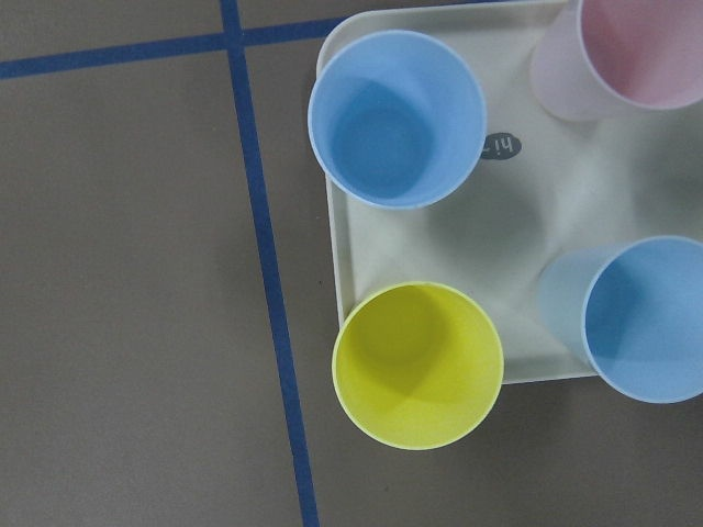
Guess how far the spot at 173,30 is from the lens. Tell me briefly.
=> The depth of the spot at 173,30 is 0.290 metres.
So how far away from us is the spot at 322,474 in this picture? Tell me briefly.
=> From where the picture was taken, the spot at 322,474 is about 0.314 metres away.
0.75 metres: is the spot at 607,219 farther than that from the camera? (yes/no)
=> No.
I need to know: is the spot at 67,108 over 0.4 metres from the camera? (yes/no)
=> No.
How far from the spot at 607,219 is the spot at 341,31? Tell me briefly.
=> Taking depth into account, the spot at 341,31 and the spot at 607,219 are 0.190 metres apart.
